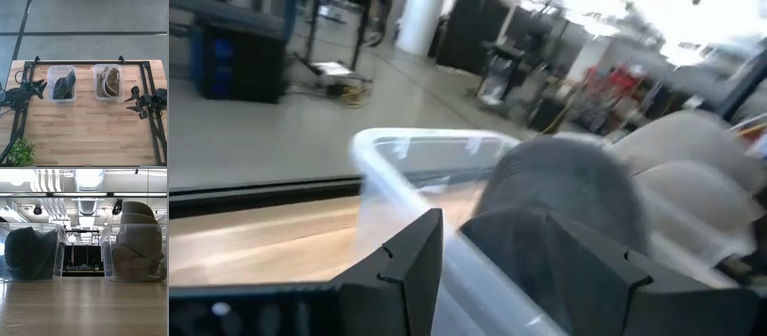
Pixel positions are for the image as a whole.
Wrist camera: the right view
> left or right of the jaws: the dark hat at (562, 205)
Right, I think.
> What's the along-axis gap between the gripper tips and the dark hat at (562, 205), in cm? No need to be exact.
Estimated 11 cm.
